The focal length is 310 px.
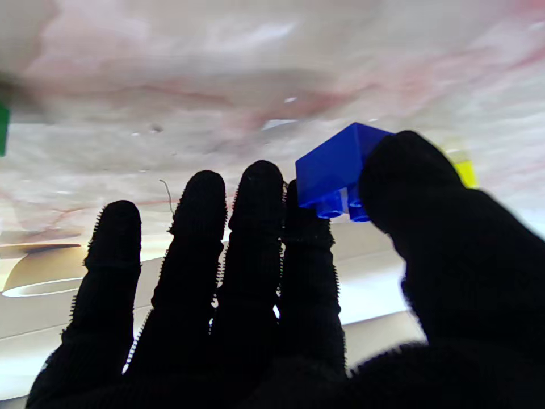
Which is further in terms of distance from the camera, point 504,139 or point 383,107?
point 504,139

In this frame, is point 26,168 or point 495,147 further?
point 495,147

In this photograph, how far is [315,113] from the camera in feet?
0.479

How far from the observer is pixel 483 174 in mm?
287

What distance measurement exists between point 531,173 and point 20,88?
379mm

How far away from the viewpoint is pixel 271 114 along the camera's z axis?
0.141m

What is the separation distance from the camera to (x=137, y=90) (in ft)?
0.364

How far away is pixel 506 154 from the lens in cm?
24.2

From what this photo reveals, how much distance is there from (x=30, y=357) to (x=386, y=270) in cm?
46.2

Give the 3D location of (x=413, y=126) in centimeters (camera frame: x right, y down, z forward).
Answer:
(7.3, -4.1, 17.4)

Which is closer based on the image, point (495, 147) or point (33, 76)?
point (33, 76)

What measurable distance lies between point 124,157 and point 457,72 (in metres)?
0.161

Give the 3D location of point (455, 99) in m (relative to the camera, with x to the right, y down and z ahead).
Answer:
(0.082, -0.048, 0.151)

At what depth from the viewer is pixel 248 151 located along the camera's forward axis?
0.180m

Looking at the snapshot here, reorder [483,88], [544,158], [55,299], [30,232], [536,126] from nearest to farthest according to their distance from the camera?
1. [483,88]
2. [536,126]
3. [544,158]
4. [30,232]
5. [55,299]

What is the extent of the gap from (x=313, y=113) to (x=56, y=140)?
123 mm

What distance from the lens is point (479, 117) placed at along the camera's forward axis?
0.573 feet

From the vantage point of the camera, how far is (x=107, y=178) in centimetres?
19.2

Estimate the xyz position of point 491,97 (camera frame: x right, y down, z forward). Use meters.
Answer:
(0.100, -0.049, 0.155)

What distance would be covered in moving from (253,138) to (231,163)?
3.4 centimetres

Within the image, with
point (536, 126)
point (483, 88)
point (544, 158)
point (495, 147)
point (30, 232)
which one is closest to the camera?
point (483, 88)

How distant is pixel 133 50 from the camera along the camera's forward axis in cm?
9.2

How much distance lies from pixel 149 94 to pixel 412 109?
0.120 metres
